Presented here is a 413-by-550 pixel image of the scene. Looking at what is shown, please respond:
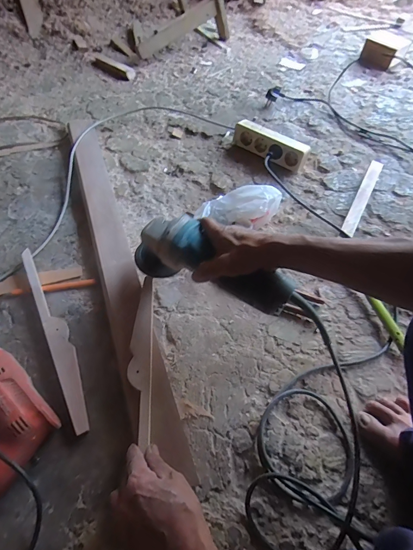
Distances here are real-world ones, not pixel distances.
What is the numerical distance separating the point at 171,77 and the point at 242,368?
985mm

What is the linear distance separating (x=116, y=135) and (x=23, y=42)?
25.47 inches

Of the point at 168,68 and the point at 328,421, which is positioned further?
the point at 168,68

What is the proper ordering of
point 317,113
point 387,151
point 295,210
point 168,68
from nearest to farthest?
point 295,210 → point 387,151 → point 317,113 → point 168,68

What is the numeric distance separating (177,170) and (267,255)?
49.2cm

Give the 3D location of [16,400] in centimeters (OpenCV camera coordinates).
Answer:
(-26.5, 17.6, 43.9)

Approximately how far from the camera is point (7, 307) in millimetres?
579

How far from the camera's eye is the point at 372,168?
83.0 centimetres

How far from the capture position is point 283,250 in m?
0.424

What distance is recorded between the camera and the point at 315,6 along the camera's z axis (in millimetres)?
1397

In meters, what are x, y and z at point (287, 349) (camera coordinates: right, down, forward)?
(0.136, 0.128, 0.563)

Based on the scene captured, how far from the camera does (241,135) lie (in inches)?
34.11

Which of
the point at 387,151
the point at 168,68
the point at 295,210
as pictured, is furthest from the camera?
the point at 168,68

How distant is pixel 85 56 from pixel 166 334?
1080 mm

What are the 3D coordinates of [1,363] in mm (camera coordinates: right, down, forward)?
(-311, 134, 476)

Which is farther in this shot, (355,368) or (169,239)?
(355,368)

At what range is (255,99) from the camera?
102.1cm

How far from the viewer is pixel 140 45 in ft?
3.558

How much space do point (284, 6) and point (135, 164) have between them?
3.682 feet

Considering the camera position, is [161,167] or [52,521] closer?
[52,521]

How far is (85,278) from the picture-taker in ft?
2.030

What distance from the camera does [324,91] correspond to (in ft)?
3.468

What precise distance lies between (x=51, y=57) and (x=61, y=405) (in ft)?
3.905
